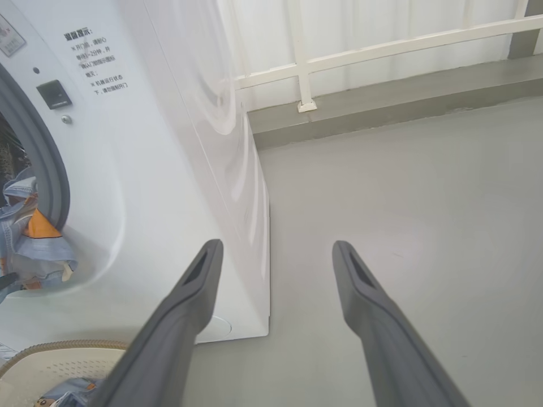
Q1. When you look at this picture and think about how far things are from the camera, which would you say is nearer, the machine at <163, 169> or pixel <391, 265>?
A1. the machine at <163, 169>

Q2. When you look at this picture and think about how far things are from the camera, which would you say is nearer, the raised step at <428, 89> or pixel <496, 159>?
A2. pixel <496, 159>

Q3. When you look at this picture and think about how far things are from the camera, which would you say is nearer, pixel <259, 187> or pixel <201, 385>?
A3. pixel <201, 385>

Q4. When you look at this picture and think about how far things are from the camera, which would you say is nearer, pixel <511, 169> or pixel <165, 128>?
A4. pixel <165, 128>

Q5. Quick one: depth of pixel <78, 255>? Round it.
A5. 36 cm

